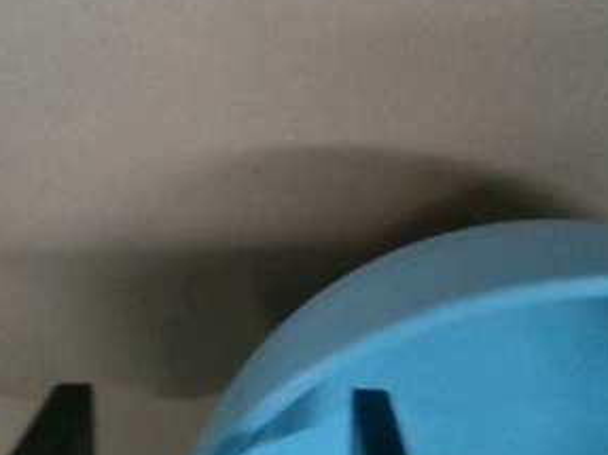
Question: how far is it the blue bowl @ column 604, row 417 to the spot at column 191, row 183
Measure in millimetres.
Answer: Close to 102 millimetres.

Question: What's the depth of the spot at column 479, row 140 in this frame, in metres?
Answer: I'd say 0.158 metres.

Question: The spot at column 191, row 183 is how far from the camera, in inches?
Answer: Close to 6.3 inches.

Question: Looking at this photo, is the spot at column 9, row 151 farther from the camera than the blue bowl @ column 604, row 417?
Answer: No.

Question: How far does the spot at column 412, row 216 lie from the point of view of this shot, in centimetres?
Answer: Close to 16.6 centimetres.

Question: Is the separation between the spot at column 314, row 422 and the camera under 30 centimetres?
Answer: Yes.

